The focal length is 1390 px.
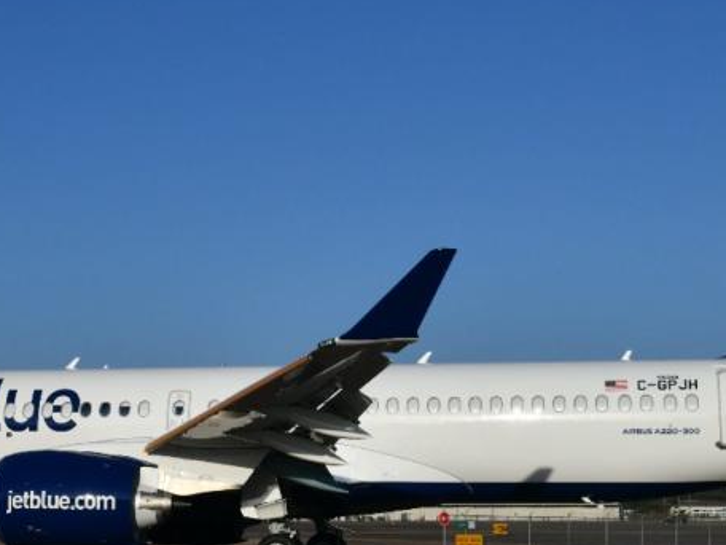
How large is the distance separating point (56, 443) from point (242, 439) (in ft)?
16.2

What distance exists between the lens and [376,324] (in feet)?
63.0

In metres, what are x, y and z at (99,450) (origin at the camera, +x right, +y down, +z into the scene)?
(-4.53, 3.06, 23.87)

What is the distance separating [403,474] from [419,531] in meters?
37.5

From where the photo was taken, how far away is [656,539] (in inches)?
1914

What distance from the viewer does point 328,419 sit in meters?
20.9

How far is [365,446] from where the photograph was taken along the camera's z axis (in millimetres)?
23750

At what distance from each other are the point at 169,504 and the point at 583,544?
25.6 meters

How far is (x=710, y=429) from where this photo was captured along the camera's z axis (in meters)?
23.0

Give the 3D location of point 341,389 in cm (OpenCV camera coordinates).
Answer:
(-32, 177, 2088)

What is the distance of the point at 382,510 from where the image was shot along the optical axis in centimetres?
2400

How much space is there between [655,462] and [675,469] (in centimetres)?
36

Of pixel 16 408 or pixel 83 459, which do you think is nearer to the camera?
pixel 83 459

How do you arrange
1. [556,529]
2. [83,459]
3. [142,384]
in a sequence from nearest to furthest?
[83,459], [142,384], [556,529]

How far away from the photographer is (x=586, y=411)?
23.3 metres

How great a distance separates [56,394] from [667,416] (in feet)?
35.5

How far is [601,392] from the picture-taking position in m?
23.4

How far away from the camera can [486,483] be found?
2352 centimetres

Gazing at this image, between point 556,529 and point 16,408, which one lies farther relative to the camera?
point 556,529

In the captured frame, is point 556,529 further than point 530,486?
Yes

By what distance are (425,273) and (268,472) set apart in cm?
452

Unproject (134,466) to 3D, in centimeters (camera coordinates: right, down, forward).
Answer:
(-350, 297, 2126)

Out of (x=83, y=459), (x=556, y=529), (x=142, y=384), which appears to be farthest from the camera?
(x=556, y=529)
